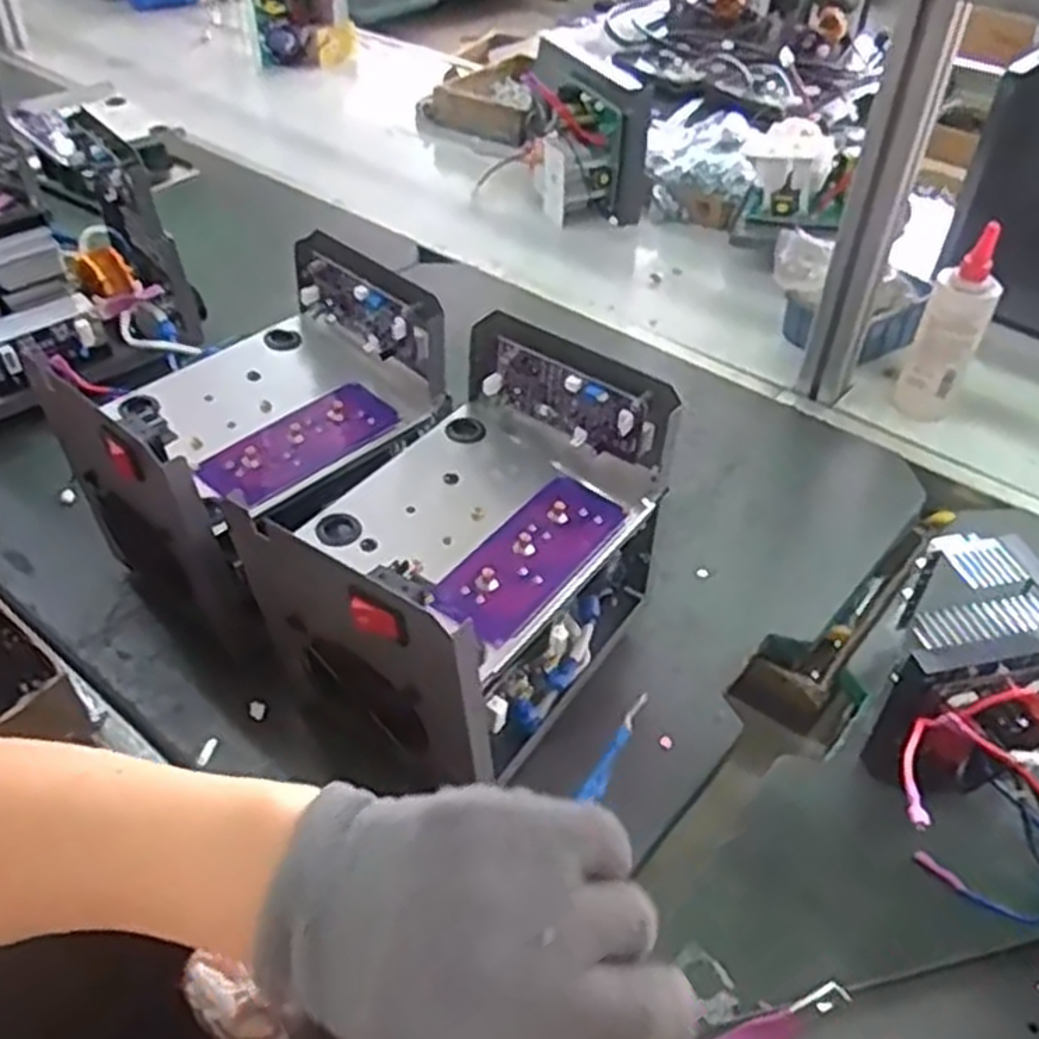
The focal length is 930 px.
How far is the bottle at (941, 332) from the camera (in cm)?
82.3
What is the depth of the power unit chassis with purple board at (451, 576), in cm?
57.6
